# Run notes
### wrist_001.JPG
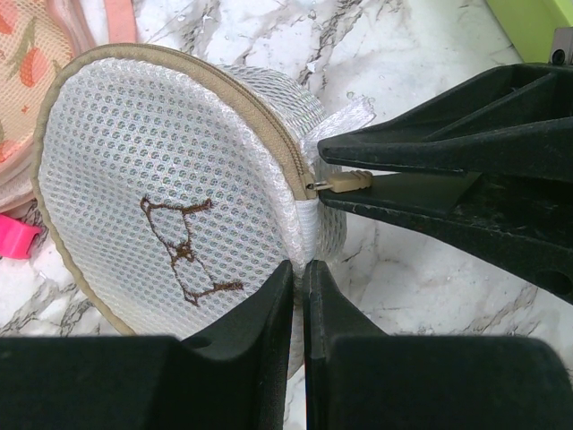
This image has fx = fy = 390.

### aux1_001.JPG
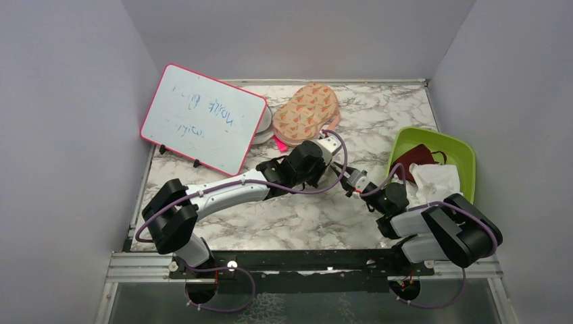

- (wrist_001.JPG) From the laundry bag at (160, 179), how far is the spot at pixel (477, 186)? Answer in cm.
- ~12 cm
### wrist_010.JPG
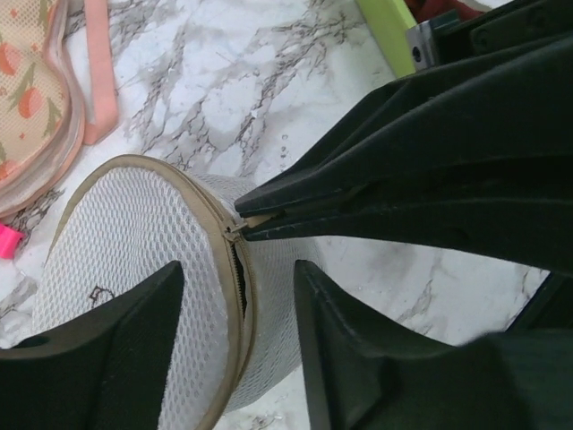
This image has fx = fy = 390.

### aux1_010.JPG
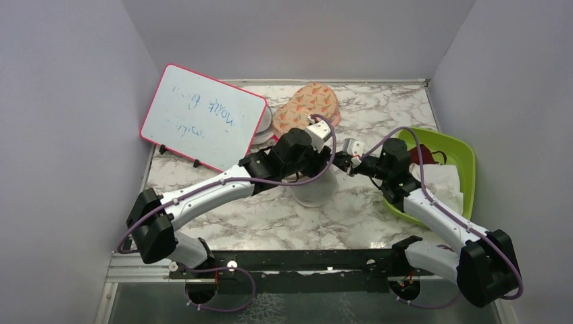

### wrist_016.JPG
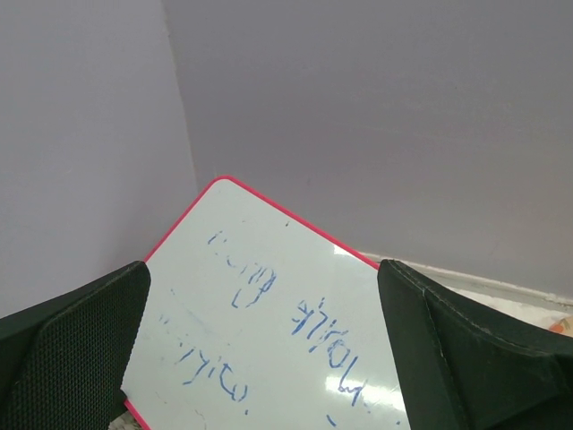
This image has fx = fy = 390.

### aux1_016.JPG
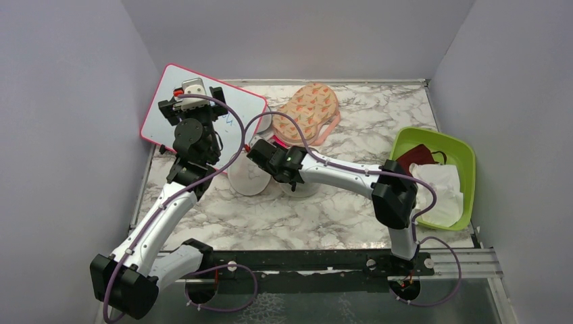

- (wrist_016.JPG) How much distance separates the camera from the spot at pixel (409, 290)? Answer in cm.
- ~11 cm
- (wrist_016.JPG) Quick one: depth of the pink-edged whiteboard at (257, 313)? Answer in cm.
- ~44 cm
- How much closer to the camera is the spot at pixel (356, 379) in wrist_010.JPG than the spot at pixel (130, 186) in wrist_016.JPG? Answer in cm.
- 48 cm
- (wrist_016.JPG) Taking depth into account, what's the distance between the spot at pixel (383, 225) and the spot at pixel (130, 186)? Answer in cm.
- ~40 cm
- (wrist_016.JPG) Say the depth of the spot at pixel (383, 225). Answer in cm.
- ~65 cm
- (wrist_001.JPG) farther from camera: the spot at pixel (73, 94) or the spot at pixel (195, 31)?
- the spot at pixel (195, 31)
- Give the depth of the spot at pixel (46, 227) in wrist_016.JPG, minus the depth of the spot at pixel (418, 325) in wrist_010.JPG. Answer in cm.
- 5 cm
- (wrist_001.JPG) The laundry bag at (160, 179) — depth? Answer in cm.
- ~16 cm
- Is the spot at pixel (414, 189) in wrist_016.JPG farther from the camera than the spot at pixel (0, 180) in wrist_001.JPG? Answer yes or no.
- yes
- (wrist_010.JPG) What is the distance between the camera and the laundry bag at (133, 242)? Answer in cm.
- ~17 cm
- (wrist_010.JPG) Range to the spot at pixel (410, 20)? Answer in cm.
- ~32 cm
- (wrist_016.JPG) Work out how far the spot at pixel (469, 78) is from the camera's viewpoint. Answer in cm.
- ~47 cm
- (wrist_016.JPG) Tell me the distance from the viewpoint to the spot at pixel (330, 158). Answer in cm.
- ~60 cm
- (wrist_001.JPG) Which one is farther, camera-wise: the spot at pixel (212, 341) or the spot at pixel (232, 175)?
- the spot at pixel (232, 175)
